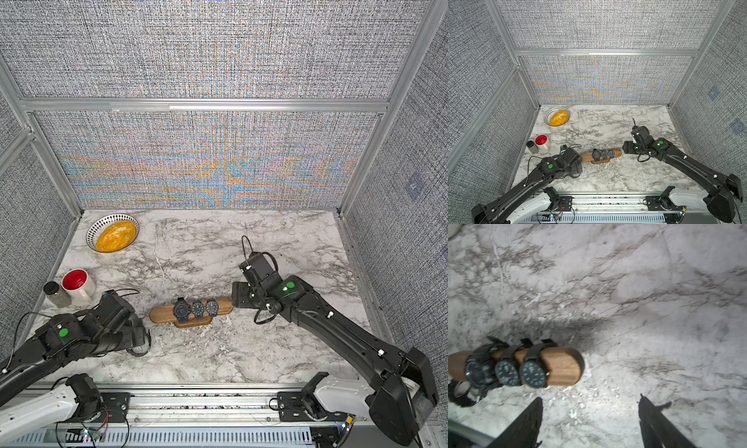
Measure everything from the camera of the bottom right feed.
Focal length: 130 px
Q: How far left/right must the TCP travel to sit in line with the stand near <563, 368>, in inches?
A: left by 1.5 in
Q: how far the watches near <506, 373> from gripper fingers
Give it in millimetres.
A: about 156 mm
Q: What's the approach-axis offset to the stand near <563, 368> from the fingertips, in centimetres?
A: about 7.0 cm
